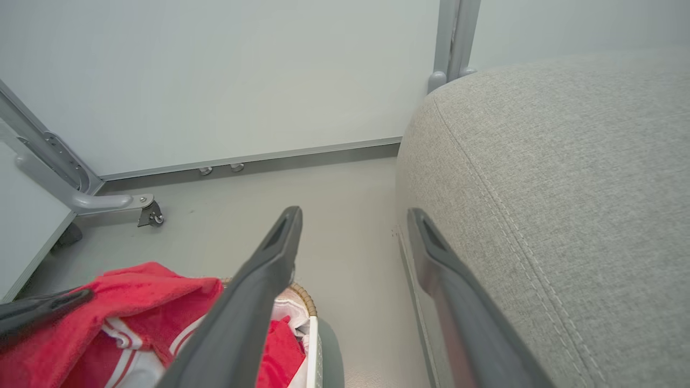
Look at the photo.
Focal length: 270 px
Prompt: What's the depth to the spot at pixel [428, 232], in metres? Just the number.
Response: 0.091

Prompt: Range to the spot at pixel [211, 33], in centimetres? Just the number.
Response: 50.4

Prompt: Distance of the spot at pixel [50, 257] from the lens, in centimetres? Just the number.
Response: 65.5

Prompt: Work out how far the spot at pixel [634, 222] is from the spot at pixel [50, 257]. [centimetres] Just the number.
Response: 108.3

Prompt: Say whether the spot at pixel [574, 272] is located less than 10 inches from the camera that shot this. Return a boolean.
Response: true

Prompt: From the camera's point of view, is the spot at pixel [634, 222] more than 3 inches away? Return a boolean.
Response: true

